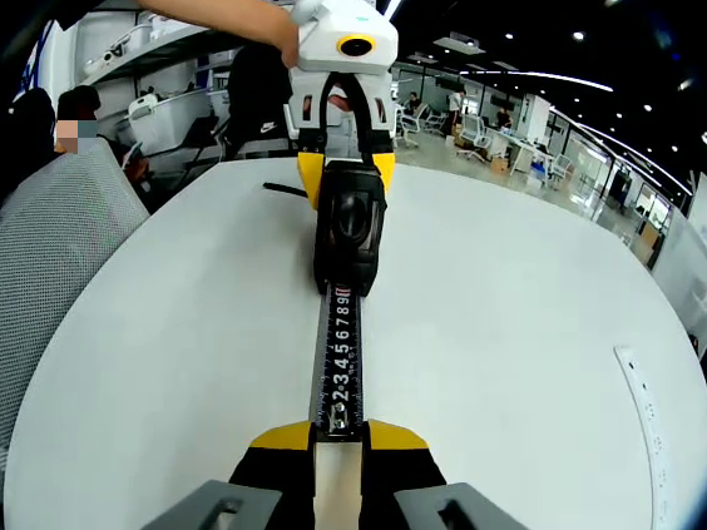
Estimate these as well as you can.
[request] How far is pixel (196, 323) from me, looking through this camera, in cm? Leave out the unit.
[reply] 17.4
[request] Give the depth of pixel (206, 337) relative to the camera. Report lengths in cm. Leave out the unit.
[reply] 16.5
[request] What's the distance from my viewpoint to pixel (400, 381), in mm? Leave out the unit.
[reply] 153
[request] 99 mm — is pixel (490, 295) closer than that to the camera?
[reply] No
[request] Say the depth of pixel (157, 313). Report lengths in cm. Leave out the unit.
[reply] 17.5
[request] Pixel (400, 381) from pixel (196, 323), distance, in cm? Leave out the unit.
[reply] 15.5
